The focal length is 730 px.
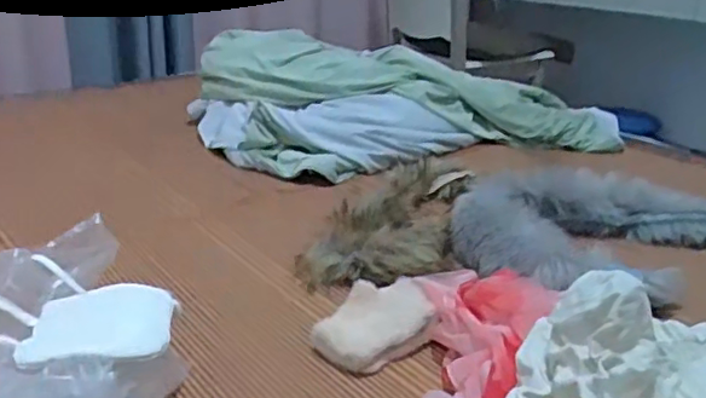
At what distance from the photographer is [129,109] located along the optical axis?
1.579 meters

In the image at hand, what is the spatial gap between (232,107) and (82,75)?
1023 mm

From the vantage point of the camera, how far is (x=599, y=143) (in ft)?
4.861

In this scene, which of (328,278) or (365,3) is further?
(365,3)

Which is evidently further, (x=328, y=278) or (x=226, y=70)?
(x=226, y=70)

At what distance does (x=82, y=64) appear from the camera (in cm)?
223.8

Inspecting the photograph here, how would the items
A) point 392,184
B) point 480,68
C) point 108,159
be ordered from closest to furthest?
1. point 392,184
2. point 108,159
3. point 480,68

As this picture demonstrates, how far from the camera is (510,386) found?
24.13 inches

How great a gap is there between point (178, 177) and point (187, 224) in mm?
180

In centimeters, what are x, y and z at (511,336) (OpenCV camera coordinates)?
(15.6, 13.5, 71.1)

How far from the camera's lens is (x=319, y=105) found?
1420 mm

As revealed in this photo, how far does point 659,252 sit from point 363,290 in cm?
47.5

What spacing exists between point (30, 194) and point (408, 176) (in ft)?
1.986

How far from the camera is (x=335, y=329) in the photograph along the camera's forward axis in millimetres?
730

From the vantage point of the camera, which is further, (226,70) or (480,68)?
(480,68)

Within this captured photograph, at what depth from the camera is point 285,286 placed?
2.965 ft

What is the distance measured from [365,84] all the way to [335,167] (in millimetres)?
286

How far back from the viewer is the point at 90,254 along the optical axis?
0.738 m

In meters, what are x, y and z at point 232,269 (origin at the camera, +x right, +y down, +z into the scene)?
(-0.159, 0.093, 0.959)

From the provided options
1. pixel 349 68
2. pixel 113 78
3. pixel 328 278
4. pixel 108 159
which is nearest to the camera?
pixel 328 278

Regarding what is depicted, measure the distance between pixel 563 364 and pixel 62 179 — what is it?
0.940 meters

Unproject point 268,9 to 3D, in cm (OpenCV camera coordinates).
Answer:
(-31.2, -70.4, 269.0)

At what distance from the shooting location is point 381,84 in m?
1.445
